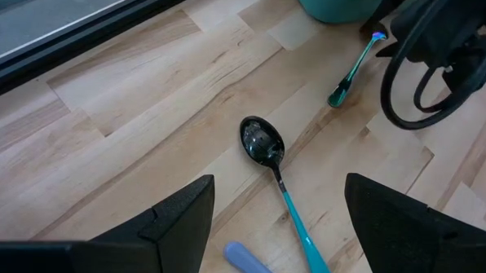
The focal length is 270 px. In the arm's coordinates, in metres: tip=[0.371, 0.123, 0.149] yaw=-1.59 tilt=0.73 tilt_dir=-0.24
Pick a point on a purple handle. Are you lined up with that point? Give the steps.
Purple handle: at (240, 257)
Going straight down, the gripper lands at: (235, 215)
Offset right in the image ≈ 0.006 m
Offset up in the image ≈ -0.038 m
Image right, in the arm's axes = (cos(yaw), sin(yaw)) = (cos(-1.59), sin(-1.59)) = (-0.019, -1.000)
Image up, in the arm's axes = (-sin(yaw), cos(yaw)) = (1.000, -0.019)
Move = offset right · image right + offset up · image up = 0.006 · (-0.019, -1.000) + (-0.038) · (1.000, -0.019) = (-0.038, -0.005) m
Target = tip + move = (0.371, 0.123) + (-0.038, -0.005) = (0.333, 0.118) m
Distance to move = √((-0.038)² + (-0.005)²) = 0.038 m
Lined up (within 0.02 m)? 0.038 ≥ 0.02, so no
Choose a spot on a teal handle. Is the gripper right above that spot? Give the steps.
Teal handle: at (318, 269)
Going straight down, the gripper lands at: (235, 215)
Offset right in the image ≈ 0.081 m
Offset up in the image ≈ -0.049 m
Image right, in the arm's axes = (cos(yaw), sin(yaw)) = (cos(-1.59), sin(-1.59)) = (-0.019, -1.000)
Image up, in the arm's axes = (-sin(yaw), cos(yaw)) = (1.000, -0.019)
Move = offset right · image right + offset up · image up = 0.081 · (-0.019, -1.000) + (-0.049) · (1.000, -0.019) = (-0.051, -0.080) m
Target = tip + move = (0.371, 0.123) + (-0.051, -0.080) = (0.320, 0.043) m
Distance to move = √((-0.051)² + (-0.080)²) = 0.095 m
Lined up (within 0.02 m)? 0.095 ≥ 0.02, so no
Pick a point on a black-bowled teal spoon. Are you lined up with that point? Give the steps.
Black-bowled teal spoon: at (380, 35)
Going straight down, the gripper lands at: (235, 215)
Offset right in the image ≈ 0.197 m
Offset up in the image ≈ 0.247 m
Image right, in the arm's axes = (cos(yaw), sin(yaw)) = (cos(-1.59), sin(-1.59)) = (-0.019, -1.000)
Image up, in the arm's axes = (-sin(yaw), cos(yaw)) = (1.000, -0.019)
Move = offset right · image right + offset up · image up = 0.197 · (-0.019, -1.000) + 0.247 · (1.000, -0.019) = (0.243, -0.202) m
Target = tip + move = (0.371, 0.123) + (0.243, -0.202) = (0.614, -0.079) m
Distance to move = √(0.243² + (-0.202)²) = 0.316 m
Lined up (within 0.02 m)? 0.316 ≥ 0.02, so no
